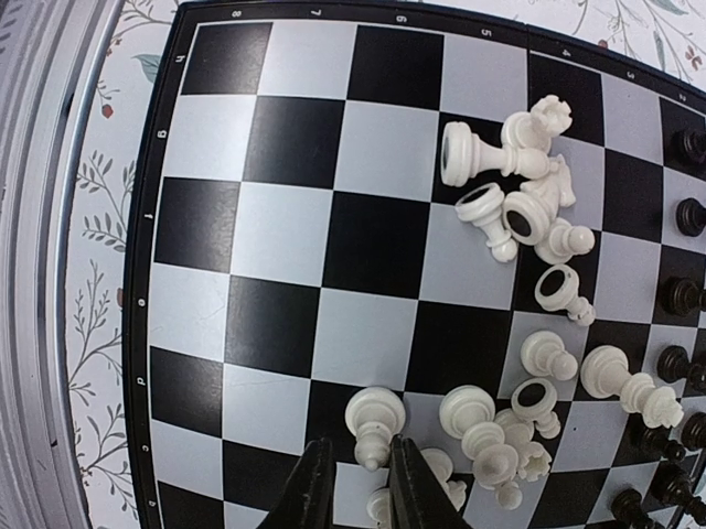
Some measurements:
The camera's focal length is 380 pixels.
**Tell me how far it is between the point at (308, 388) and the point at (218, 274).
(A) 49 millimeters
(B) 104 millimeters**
(A) 49 millimeters

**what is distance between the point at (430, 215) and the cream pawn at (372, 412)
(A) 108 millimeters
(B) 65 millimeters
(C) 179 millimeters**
(B) 65 millimeters

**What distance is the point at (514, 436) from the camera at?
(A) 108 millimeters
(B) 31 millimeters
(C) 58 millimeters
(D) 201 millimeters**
(A) 108 millimeters

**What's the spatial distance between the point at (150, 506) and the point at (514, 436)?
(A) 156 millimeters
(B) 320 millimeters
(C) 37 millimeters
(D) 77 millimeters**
(A) 156 millimeters

